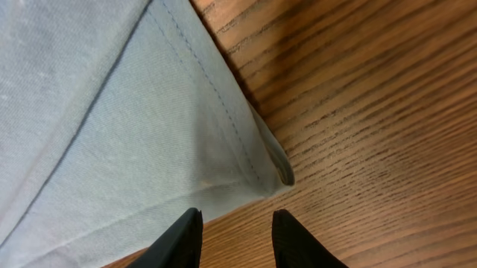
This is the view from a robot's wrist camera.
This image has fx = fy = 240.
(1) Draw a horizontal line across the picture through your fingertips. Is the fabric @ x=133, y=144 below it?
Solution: No.
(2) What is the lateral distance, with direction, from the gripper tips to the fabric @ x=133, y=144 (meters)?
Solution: 0.053 meters to the left or so.
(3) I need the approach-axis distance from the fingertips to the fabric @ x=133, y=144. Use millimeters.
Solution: Close to 37 millimeters.
